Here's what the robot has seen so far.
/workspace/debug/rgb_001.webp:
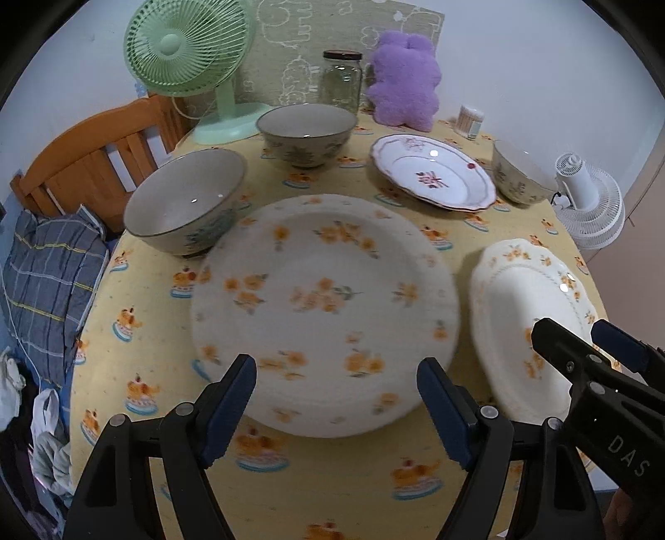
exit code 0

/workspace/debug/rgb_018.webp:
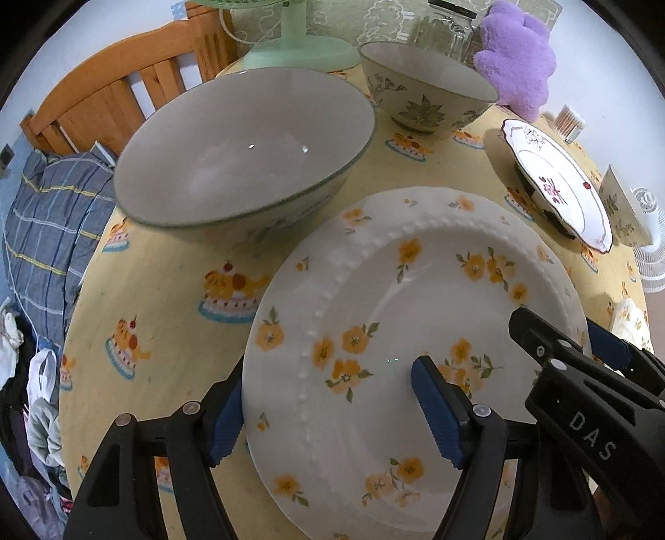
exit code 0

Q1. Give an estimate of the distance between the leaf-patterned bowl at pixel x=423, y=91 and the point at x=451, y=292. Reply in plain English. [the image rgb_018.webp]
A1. 5 inches

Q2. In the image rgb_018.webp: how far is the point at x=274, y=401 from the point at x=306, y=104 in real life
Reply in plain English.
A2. About 6 inches.

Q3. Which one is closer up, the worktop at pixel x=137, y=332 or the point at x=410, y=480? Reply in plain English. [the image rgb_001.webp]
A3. The point at x=410, y=480, by the look of it.

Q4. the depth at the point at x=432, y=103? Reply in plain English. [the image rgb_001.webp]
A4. I'd estimate 14 inches.

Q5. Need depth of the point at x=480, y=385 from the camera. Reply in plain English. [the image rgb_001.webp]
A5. Approximately 7 inches.

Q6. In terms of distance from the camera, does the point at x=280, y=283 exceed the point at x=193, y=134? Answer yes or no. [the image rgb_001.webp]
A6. no

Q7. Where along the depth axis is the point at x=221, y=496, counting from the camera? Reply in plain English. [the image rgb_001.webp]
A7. I'd say 5 inches.

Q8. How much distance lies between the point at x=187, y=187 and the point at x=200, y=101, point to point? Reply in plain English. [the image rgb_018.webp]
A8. roughly 2 inches

